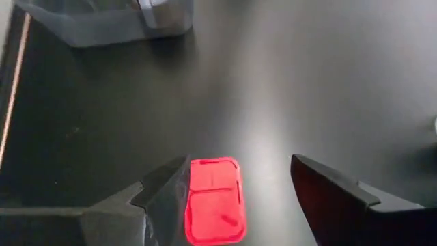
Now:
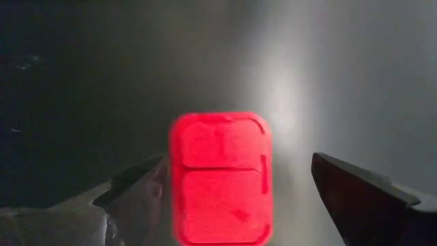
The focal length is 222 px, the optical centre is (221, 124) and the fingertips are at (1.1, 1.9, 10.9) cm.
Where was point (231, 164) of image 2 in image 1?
[218, 187]
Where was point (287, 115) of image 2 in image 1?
[250, 156]
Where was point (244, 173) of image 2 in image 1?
[226, 192]
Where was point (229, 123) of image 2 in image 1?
[216, 163]
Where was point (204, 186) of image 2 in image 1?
[203, 202]
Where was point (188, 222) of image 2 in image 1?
[194, 225]
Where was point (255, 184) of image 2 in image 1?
[234, 198]
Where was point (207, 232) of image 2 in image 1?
[205, 232]
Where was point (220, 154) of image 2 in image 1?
[212, 181]
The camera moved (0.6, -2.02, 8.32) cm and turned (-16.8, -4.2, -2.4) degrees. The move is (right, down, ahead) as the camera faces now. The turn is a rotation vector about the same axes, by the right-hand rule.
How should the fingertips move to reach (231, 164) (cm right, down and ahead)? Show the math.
Same point in image 1: (218, 187)
Lens distortion: small
With the camera's turn undone = (218, 187) rotated by (16.8, 4.2, 2.4) degrees = (233, 120)
Parallax in y = 120 - 164 = -44 px
Pixels from centre = 120 - 124 = -4 px
Depth = (focal length * move down - pixels from centre * move ahead) / parallax = (222 * (-2.02) - (-4) * 8.32) / (-44) = (-448.44 - (-33.28)) / (-44) = -415.16 / (-44) = 9.4 cm
Right of the camera = (x - centre x) * depth / focal length = (231 - 221) * 9.4 / 222 = 0.4 cm
Down from the camera = (y - centre y) * depth / focal length = (164 - 124) * 9.4 / 222 = 1.7 cm
Offset = (right, down, depth) - fingertips = (0.4, 1.7, 9.4) - (1.1, 1.9, 10.9) = (-0.7, -0.2, -1.5) cm
Would closing now pinch that exact spot? yes
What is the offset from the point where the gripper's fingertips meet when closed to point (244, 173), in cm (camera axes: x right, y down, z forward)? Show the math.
Same point in image 1: (226, 192)
Lens distortion: small
With the camera's turn undone = (226, 192) rotated by (16.8, 4.2, 2.4) degrees = (240, 125)
Parallax in y = 125 - 173 = -48 px
Pixels from centre = 125 - 124 = 1 px
Depth = (focal length * move down - pixels from centre * move ahead) / parallax = (222 * (-2.02) - 1 * 8.32) / (-48) = (-448.44 - 8.32) / (-48) = -456.76 / (-48) = 9.5 cm
Right of the camera = (x - centre x) * depth / focal length = (244 - 221) * 9.5 / 222 = 1.0 cm
Down from the camera = (y - centre y) * depth / focal length = (173 - 124) * 9.5 / 222 = 2.1 cm
Offset = (right, down, depth) - fingertips = (1.0, 2.1, 9.5) - (1.1, 1.9, 10.9) = (-0.1, 0.2, -1.4) cm
Would closing now pinch that exact spot? yes
